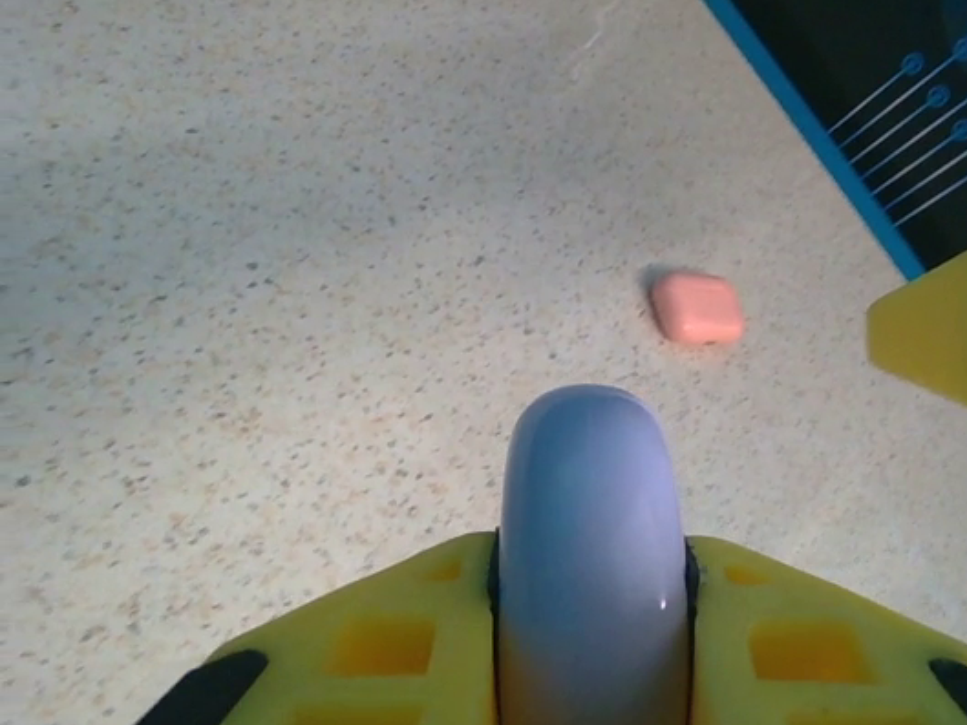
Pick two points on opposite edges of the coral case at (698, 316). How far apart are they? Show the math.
True size ≈ 4.2 cm
Edges: (698, 274), (698, 344)
Apparent size = 344 - 274 = 70 px
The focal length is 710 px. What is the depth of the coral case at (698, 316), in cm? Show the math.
Distance from the camera = focal length × true size / apparent size = 710 × 4.2 / 70 = 42.6 cm
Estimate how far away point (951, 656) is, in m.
0.066
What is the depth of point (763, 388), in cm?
44.0
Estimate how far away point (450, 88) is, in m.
0.412
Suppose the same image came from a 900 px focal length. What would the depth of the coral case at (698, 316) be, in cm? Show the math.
Distance from the camera = focal length × true size / apparent size = 900 × 4.2 / 70 = 54.0 cm
